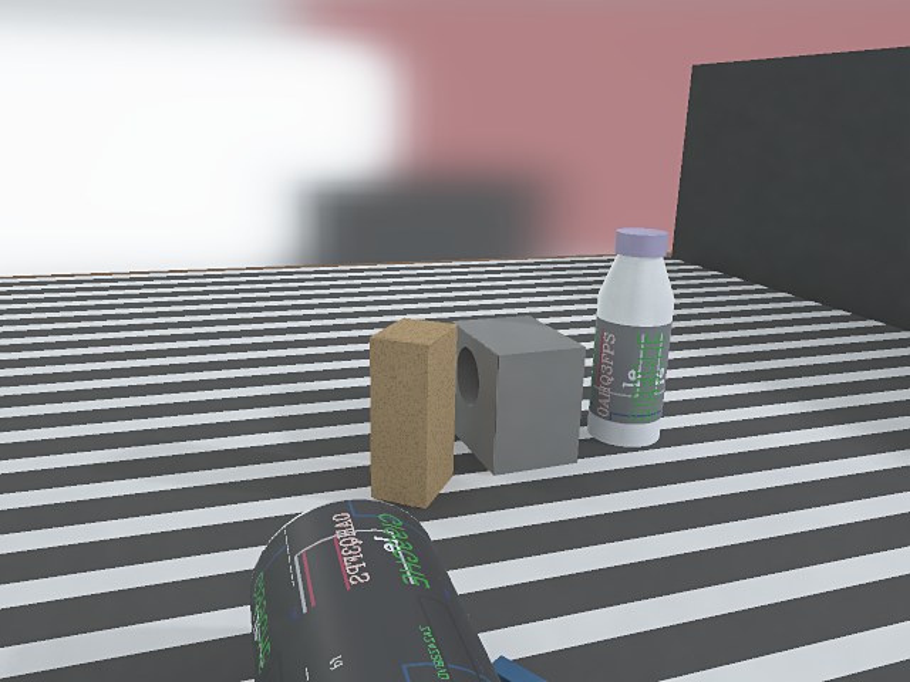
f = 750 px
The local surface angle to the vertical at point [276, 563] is 42°.
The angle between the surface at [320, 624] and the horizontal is 28°.
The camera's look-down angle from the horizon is 17°.
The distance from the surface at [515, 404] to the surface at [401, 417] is 3 inches.
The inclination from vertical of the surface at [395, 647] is 89°.
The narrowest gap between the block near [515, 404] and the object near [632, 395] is 1 inch.
